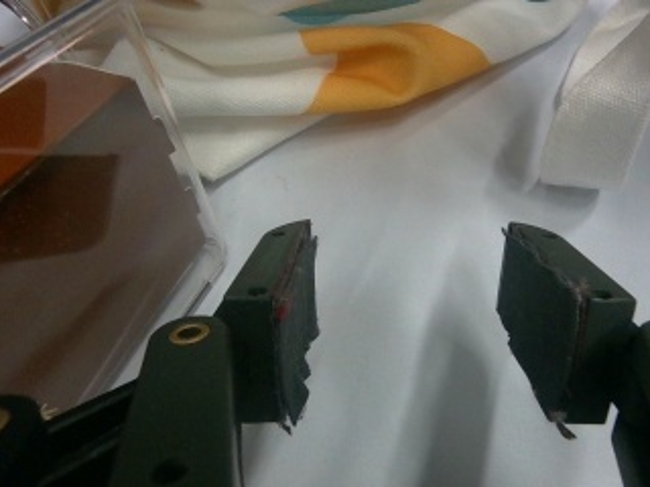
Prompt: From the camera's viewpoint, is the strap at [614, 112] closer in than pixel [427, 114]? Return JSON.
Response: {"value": true}

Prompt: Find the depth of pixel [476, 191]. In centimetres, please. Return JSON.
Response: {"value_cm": 14.9}

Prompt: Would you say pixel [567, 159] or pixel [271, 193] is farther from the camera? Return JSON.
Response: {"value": "pixel [271, 193]"}

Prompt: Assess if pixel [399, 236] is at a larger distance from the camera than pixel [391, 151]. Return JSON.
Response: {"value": false}

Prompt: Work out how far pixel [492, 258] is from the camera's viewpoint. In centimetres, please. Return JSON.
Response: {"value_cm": 13.3}

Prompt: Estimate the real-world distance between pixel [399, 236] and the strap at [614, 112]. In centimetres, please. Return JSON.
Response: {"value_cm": 6.8}

